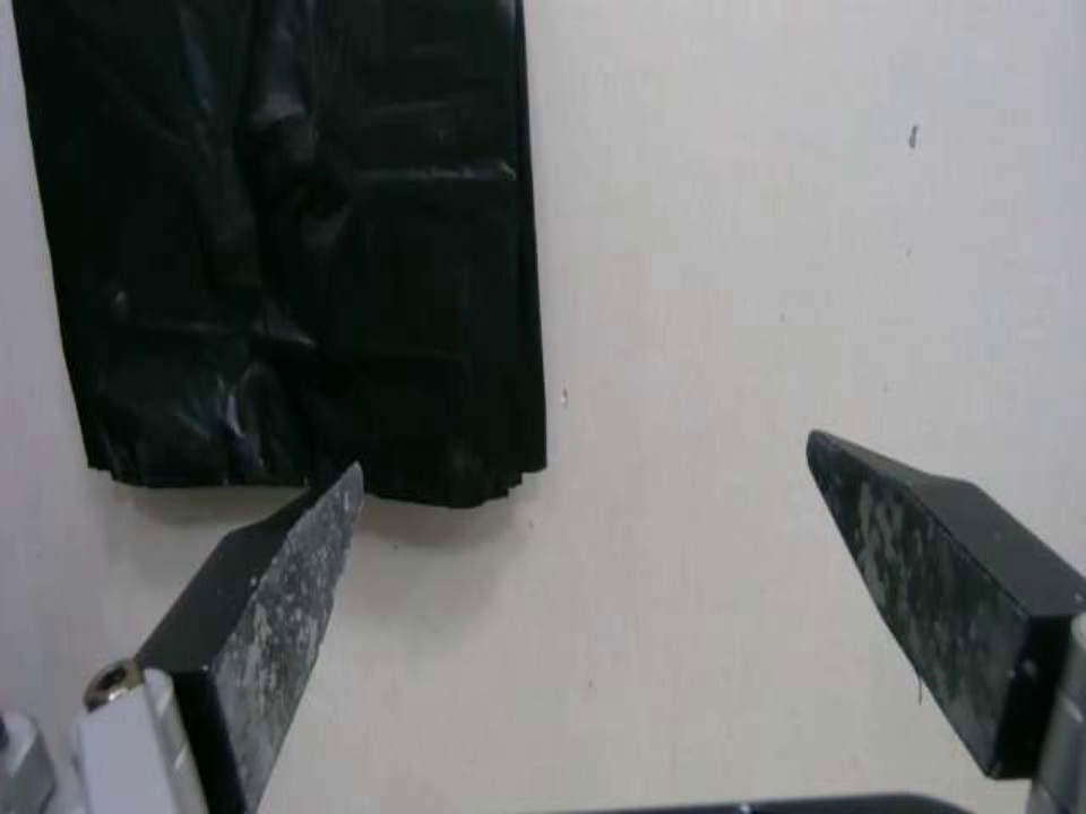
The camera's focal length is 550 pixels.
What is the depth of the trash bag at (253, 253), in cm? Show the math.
Real size ~ 31.0 cm
Endpoints: (51, 253), (535, 253)
Size in pixels = 535 - 51 = 484 px
Depth = focal length * real size / size in pixels = 550 * 31.0 / 484 = 35.2 cm
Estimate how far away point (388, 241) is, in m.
0.333
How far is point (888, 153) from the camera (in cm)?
35.8
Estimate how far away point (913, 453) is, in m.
0.388
